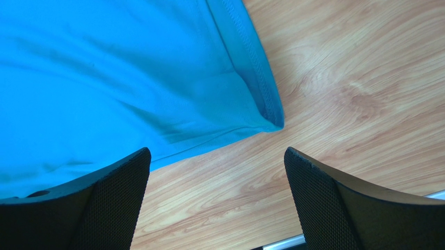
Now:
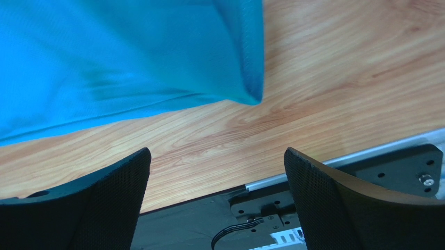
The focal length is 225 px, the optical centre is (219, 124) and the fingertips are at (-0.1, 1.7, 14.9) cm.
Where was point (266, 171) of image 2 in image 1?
[278, 233]
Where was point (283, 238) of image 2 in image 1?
out of view
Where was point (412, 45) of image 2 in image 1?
[367, 128]
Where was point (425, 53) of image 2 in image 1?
[381, 133]
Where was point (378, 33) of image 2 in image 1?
[338, 121]
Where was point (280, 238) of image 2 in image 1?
out of view
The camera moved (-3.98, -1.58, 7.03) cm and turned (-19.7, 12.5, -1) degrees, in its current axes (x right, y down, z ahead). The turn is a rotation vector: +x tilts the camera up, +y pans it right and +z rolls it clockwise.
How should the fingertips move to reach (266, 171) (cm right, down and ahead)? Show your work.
In image 1: (278, 233)
Lens distortion: small
Without the rotation = (278, 233) rotated by (19.7, -12.5, 1) degrees = (223, 147)
Parallax in x = 223 − 266 = -43 px
Pixels from centre = 223 − 219 = 4 px
Depth = (focal length × move right − pixels from centre × move ahead) / parallax = (225 × (-3.98) − 4 × 7.03) / (-43) = (-895.5 − 28.12) / (-43) = -923.62 / (-43) = 21.5 cm
Right of the camera = (x − centre x) × depth / focal length = (266 − 219) × 21.5 / 225 = 4.5 cm
Down from the camera = (y − centre y) × depth / focal length = (171 − 124) × 21.5 / 225 = 4.5 cm
Offset = (right, down, depth) − fingertips = (4.5, 4.5, 21.5) − (-0.1, 1.7, 14.9) = (4.6, 2.8, 6.6) cm
Would closing now pinch that exact spot? no
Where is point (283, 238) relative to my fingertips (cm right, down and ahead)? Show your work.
In image 1: out of view, so can't triangulate
Depth by eye ≈ 27.8 cm
Right of the camera ≈ 8.0 cm
Down from the camera ≈ 14.3 cm
Offset = (right, down, depth) − fingertips = (8.0, 14.3, 27.8) − (-0.1, 1.7, 14.9) = (8.1, 12.6, 12.9) cm
Would closing now pinch that exact spot? no
